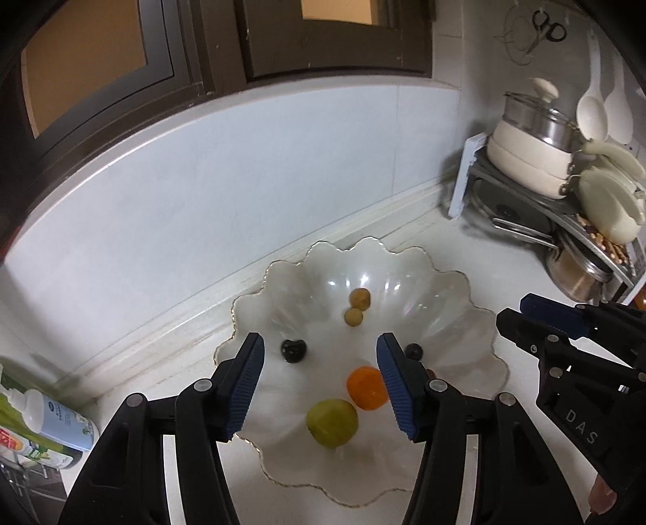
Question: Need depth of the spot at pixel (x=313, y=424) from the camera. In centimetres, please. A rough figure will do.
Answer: 19 centimetres

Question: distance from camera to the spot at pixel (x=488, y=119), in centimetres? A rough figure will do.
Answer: 40 centimetres

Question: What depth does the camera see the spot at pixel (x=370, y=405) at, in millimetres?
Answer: 209 millimetres

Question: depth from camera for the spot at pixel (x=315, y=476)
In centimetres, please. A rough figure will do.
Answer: 15 centimetres

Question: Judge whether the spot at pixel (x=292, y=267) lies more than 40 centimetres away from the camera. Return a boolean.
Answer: false

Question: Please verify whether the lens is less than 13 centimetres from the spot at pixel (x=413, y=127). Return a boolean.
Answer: false

